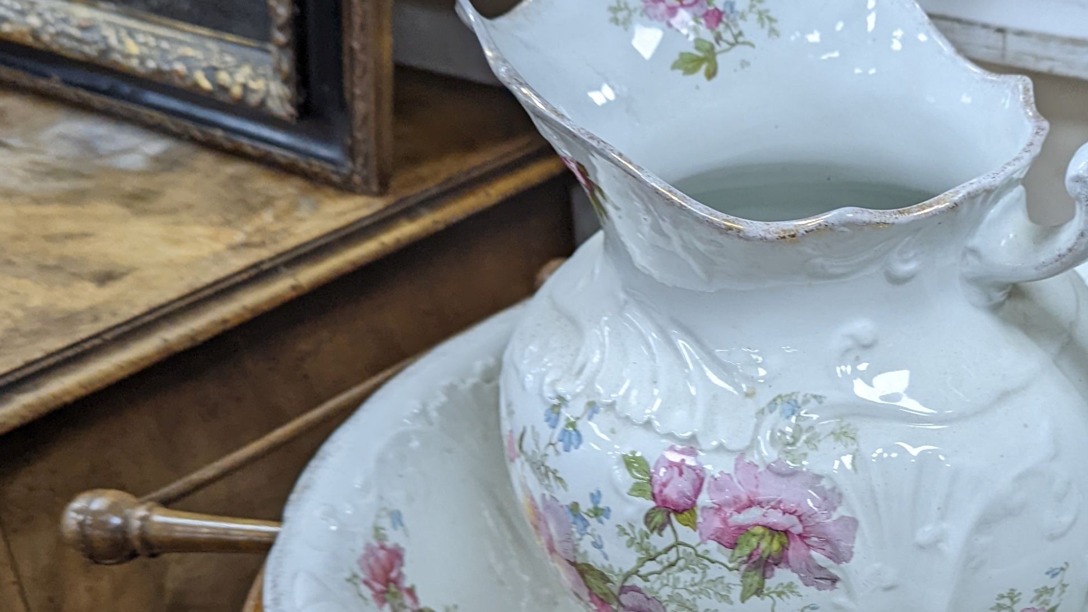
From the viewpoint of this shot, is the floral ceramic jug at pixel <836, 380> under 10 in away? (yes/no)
No

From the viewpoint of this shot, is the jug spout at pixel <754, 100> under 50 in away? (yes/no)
Yes

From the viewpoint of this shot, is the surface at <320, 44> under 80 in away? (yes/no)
Yes

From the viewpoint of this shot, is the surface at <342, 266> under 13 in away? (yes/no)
No

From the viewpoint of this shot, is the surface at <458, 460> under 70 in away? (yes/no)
Yes

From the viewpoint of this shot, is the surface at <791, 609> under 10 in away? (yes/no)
No

